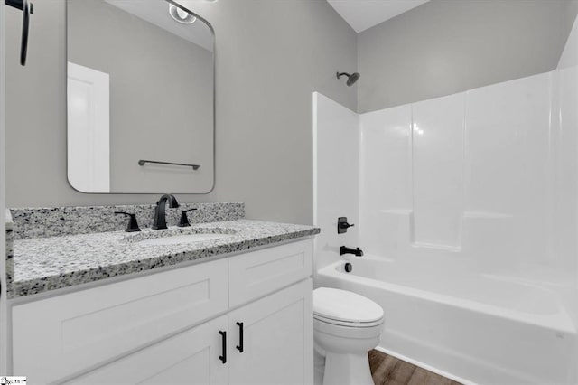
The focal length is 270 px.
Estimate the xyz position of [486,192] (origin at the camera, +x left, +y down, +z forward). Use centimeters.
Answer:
(-148, 0, 204)

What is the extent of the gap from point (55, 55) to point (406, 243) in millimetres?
2492

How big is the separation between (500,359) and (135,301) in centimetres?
177

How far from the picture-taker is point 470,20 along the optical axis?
214 cm

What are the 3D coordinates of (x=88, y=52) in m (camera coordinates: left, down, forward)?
(0.74, -0.52, 1.02)

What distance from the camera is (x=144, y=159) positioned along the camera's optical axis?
1.17 metres

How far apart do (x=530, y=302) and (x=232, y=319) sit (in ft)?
6.70

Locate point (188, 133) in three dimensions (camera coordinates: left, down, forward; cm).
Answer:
(48, -28, 131)

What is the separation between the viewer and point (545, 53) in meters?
1.85

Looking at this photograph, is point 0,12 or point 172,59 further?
point 172,59

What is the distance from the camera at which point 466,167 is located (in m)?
2.12

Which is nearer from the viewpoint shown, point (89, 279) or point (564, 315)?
point (89, 279)

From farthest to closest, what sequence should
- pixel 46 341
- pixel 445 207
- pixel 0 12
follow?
pixel 445 207 > pixel 46 341 > pixel 0 12

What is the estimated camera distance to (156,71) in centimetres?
121

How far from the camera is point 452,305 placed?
1.54 m

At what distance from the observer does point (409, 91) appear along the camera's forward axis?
95.0 inches

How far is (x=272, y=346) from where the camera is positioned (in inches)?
37.9

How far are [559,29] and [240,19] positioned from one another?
2.07 metres

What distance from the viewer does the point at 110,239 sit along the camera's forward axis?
87 cm

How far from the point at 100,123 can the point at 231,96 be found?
665 mm

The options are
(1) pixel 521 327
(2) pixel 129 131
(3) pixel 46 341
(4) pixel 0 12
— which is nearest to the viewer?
(4) pixel 0 12

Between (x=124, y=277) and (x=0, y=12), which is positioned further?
(x=124, y=277)

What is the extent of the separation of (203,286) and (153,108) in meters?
0.85
